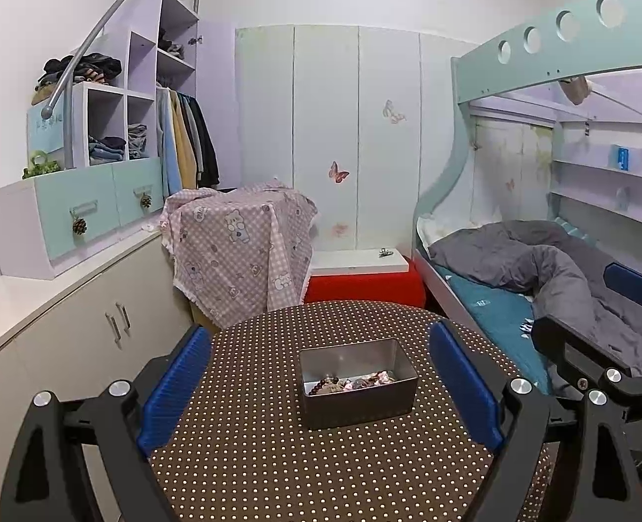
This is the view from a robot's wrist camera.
Operator: Quick one: depth of the grey duvet at pixel [541, 273], in feet? A rough figure will do. Leave out the unit.
Robot: 3
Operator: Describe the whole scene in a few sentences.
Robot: This is a bedroom with a bunk-style bed on the right, an open lilac wardrobe and pale cabinets on the left, and light panels with butterfly decorations on the back wall. In the foreground is a round table with a dark dotted cover, holding an open box with small items inside. Black gripper arms with blue pads reach in from both sides.
Operator: What is the depth value of the round brown dotted table at pixel [319, 481], in feet? A rough figure will do. Leave out the unit.
Robot: 1
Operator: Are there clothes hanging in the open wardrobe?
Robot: Yes, several garments are hanging in it.
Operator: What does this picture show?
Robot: It shows a bedroom with a bed, a wardrobe and a round dotted table holding an open box, seen between black and blue grippers.
